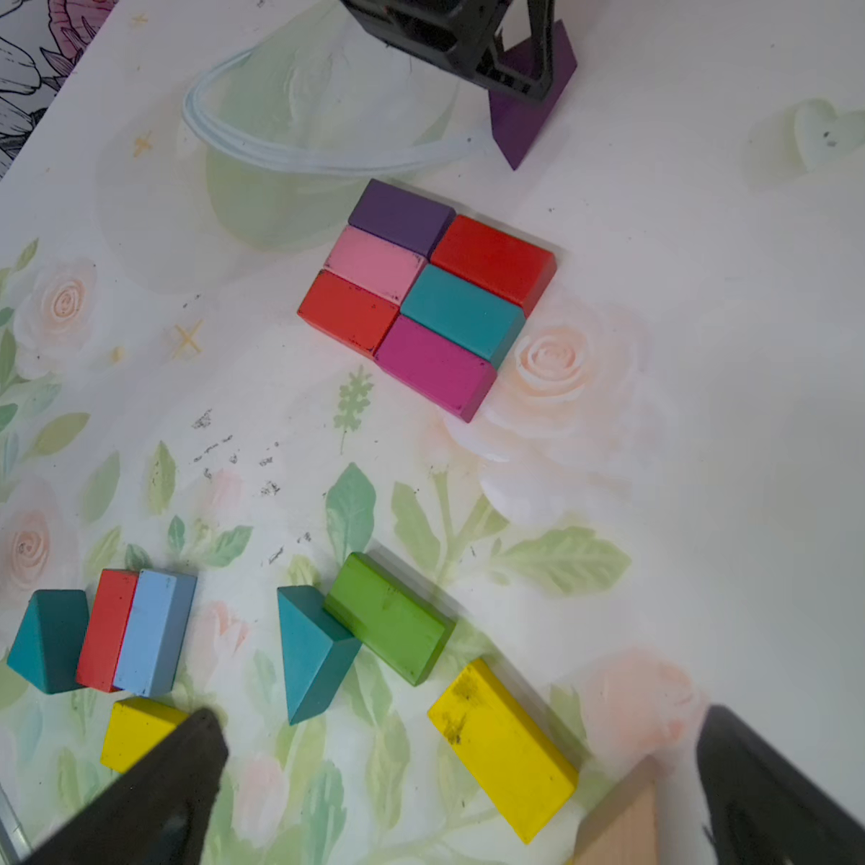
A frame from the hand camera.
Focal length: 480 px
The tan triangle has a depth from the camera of 16.8 cm.
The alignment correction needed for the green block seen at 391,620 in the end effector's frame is 3.2 cm to the left and 7.8 cm down.
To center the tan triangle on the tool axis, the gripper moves 5.5 cm to the right and 9.8 cm down.
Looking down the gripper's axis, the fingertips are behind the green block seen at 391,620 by 10.6 cm.
